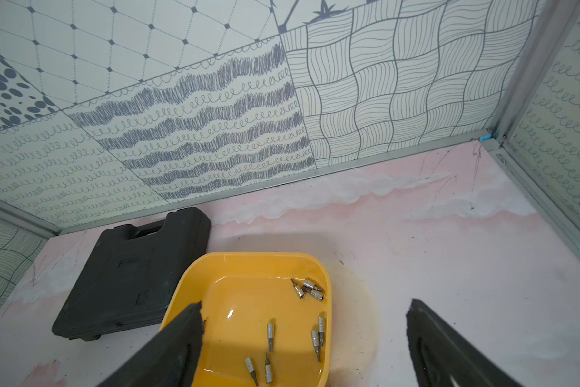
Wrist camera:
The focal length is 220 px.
Input: Is the shallow yellow plastic storage box near <250, 257> left or right of the gripper, and by how much?
Options: right: 8.4 centimeters | left: 8.4 centimeters
Output: left: 8.4 centimeters
Input: Measured only along the gripper's pointing direction, how far away from the fingertips is the shallow yellow plastic storage box near <250, 257>?
Options: 19.9 centimeters | 40.6 centimeters
Output: 19.9 centimeters
